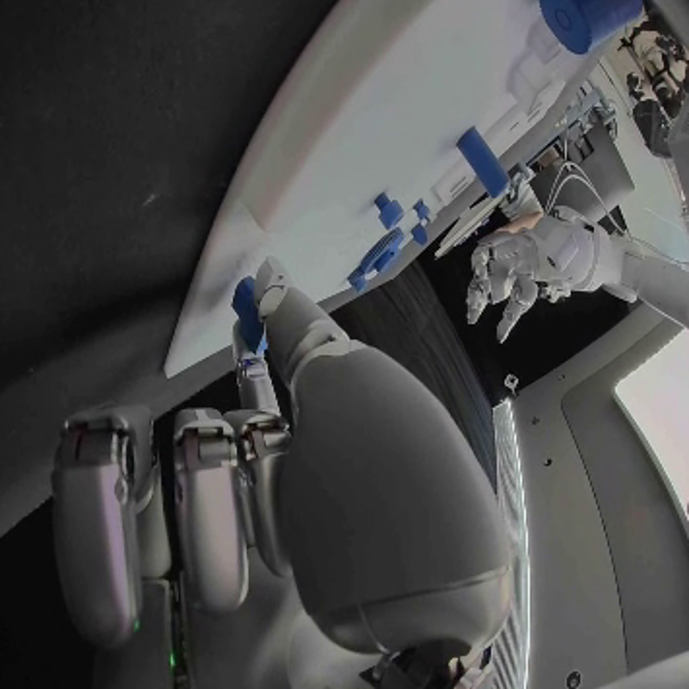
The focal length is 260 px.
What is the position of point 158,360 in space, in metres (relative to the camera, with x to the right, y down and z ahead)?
(-0.123, 0.005, 0.144)

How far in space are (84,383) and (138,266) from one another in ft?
0.223

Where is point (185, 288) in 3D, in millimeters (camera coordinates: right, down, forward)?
(-81, -25, 118)

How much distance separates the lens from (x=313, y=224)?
0.131 metres

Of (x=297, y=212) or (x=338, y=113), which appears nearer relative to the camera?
(x=338, y=113)

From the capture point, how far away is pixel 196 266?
0.112 meters

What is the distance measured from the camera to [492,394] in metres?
2.842

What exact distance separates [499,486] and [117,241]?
2552 millimetres

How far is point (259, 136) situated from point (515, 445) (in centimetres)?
277.7

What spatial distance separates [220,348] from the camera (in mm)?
200

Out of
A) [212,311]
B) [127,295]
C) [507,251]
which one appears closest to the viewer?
[127,295]

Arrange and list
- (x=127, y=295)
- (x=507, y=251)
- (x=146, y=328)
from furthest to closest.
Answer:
(x=507, y=251), (x=146, y=328), (x=127, y=295)

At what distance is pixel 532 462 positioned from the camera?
1.813 m

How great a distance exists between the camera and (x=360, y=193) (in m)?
0.137

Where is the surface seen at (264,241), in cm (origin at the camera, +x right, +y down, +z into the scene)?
(-4.2, -4.5, 13.2)

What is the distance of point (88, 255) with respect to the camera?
0.057 m

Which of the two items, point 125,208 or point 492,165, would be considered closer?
point 125,208

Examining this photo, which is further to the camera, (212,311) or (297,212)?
(212,311)

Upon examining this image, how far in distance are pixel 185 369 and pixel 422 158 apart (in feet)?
0.705

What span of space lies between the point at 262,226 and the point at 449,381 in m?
1.989

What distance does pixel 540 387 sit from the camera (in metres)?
2.398

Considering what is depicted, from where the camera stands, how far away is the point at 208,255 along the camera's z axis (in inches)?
4.20

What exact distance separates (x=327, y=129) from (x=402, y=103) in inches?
1.45
